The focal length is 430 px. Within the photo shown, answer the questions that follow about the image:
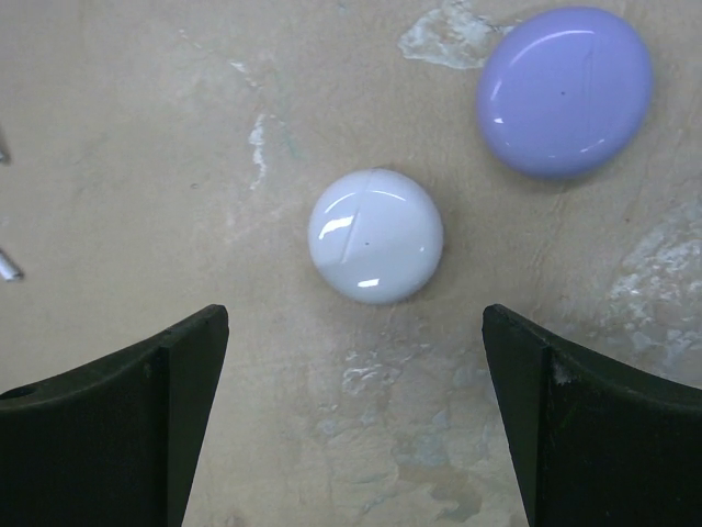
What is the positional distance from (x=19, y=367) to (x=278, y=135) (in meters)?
0.210

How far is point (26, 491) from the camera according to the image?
63 millimetres

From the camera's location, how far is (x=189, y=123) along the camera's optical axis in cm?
17.9

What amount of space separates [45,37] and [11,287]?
0.129m

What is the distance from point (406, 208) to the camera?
145mm

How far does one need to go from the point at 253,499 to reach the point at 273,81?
0.201 metres

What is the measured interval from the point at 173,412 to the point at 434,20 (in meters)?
0.146

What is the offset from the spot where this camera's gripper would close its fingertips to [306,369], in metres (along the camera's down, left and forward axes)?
(0.029, 0.022, 0.044)

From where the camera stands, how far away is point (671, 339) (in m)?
0.150

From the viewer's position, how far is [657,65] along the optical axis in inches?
5.21

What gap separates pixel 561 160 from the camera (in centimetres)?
12.9

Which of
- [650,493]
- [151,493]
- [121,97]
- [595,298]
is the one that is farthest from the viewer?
[121,97]

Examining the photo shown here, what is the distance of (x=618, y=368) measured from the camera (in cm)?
9.0

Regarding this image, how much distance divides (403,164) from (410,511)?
0.510 ft

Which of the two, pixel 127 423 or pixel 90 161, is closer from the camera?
pixel 127 423

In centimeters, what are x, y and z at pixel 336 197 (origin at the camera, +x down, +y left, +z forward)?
(-2.5, 0.8, 15.0)

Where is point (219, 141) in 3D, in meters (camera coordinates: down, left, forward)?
(-0.053, 0.057, 0.177)

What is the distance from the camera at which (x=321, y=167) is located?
0.554 feet

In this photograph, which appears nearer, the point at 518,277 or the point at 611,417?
the point at 611,417

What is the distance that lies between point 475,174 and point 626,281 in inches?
2.56

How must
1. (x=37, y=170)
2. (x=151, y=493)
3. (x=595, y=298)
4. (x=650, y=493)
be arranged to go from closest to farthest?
(x=650, y=493) → (x=151, y=493) → (x=595, y=298) → (x=37, y=170)

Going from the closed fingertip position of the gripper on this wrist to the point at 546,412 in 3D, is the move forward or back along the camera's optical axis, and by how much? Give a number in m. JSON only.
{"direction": "back", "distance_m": 0.049}

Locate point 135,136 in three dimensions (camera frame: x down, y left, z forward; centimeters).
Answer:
(-5.8, 9.8, 18.7)

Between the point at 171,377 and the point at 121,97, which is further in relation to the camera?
the point at 121,97

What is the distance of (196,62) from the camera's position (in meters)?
0.171

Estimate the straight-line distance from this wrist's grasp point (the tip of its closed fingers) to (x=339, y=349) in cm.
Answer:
4.2

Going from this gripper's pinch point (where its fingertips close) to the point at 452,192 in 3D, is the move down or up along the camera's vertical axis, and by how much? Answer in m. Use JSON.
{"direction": "up", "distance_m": 0.044}
